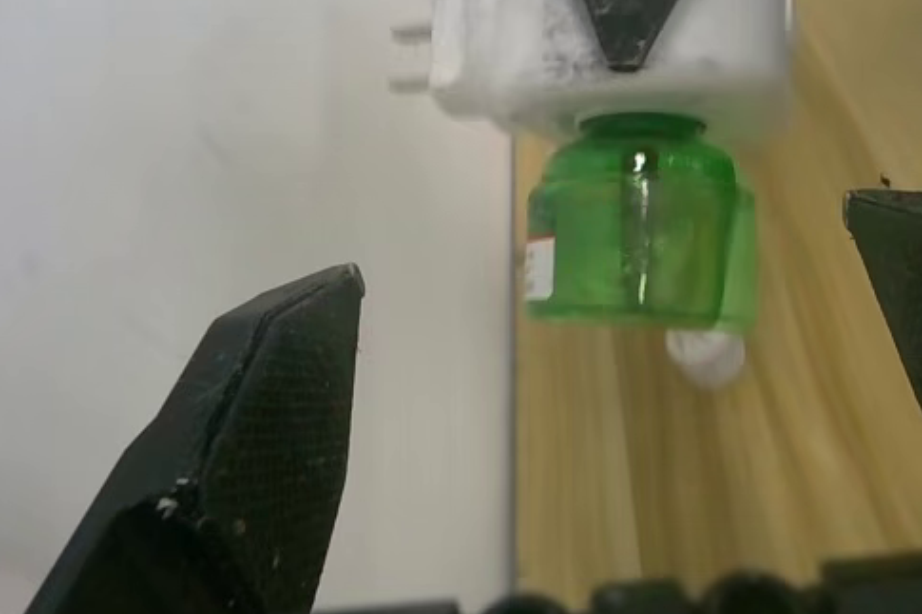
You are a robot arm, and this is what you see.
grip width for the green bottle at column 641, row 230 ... 1.3 inches.
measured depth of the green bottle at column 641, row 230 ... 4.3 inches.
